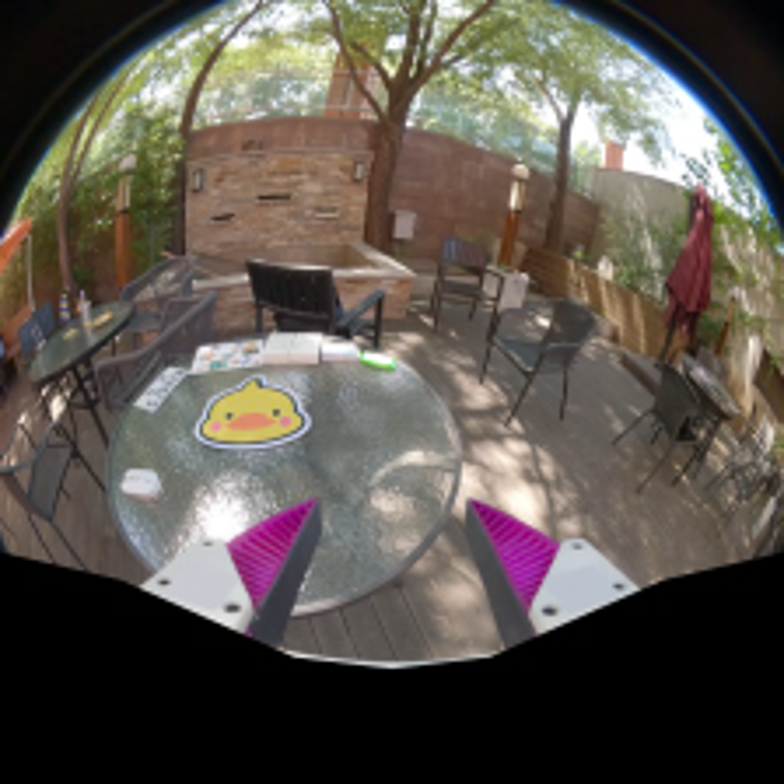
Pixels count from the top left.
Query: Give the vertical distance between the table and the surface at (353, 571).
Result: 0.000 m
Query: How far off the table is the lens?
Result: 0.416 m
